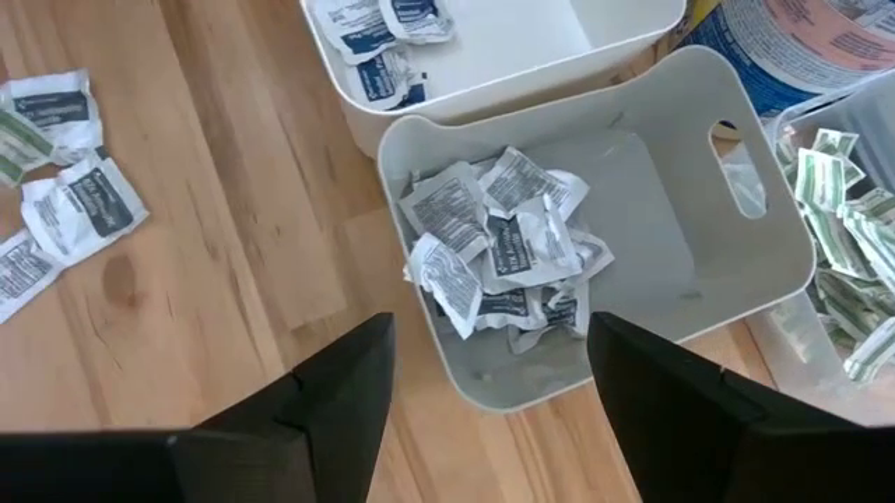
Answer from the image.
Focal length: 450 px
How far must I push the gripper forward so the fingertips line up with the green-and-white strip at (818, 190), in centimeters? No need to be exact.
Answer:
About 18 centimeters.
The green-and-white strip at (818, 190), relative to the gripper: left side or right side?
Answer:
Right.
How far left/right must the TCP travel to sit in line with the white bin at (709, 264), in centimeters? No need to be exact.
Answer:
Right 15 centimeters.
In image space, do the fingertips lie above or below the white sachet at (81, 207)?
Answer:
Below.
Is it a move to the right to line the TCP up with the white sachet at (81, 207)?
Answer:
No.
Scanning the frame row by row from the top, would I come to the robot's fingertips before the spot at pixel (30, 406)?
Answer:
Yes.
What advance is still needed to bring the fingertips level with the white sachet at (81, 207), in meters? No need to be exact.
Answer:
About 0.14 meters.
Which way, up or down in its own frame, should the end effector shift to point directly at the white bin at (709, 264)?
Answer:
Down.
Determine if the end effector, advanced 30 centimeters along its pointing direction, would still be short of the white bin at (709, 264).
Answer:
No.
